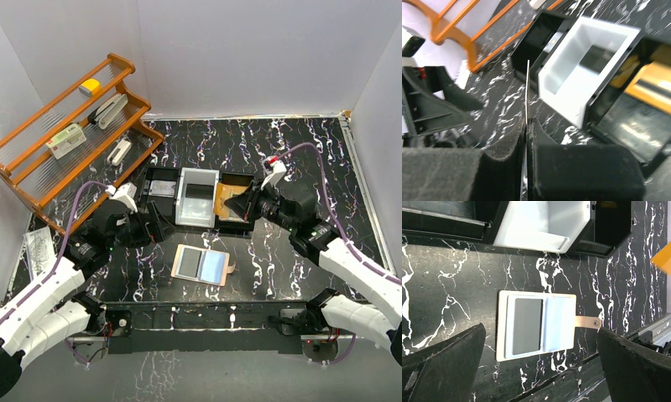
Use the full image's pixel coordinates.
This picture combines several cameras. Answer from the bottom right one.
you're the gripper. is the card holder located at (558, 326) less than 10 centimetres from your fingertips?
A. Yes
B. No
B
